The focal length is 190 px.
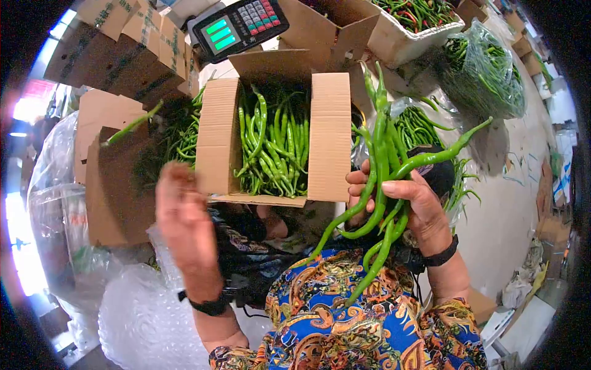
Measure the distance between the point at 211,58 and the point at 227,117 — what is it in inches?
8.09

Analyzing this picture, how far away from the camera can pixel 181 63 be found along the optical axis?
49.8 centimetres

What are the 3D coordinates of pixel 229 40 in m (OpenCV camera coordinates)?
(-0.179, -0.396, 0.369)

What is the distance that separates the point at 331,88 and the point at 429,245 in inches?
14.09

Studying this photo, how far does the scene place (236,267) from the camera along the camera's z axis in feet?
1.074

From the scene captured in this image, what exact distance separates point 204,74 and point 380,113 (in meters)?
0.867

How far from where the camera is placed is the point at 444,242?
0.223 m

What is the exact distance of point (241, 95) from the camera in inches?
15.95

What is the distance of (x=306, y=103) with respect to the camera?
0.419 m

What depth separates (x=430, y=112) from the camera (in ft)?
1.959

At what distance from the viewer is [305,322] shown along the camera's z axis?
0.240 metres

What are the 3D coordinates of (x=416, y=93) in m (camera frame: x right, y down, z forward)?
(0.523, -0.414, 0.626)

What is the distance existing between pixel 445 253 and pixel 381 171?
0.194 meters

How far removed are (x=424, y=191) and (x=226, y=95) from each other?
17.45 inches

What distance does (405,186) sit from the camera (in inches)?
7.85

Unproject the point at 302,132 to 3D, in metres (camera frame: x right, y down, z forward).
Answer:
(0.015, -0.133, 0.436)

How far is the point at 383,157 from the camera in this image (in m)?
0.208
